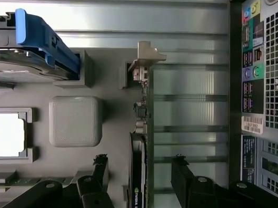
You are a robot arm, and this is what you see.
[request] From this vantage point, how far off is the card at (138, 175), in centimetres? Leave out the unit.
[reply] 18.2
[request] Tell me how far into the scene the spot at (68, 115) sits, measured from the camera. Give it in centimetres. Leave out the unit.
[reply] 11.3
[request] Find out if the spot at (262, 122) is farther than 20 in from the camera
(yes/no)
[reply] no
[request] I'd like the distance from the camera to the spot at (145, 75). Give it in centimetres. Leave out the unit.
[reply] 17.9
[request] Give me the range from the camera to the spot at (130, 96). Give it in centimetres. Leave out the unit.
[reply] 25.7
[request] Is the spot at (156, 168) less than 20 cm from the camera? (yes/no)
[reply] no
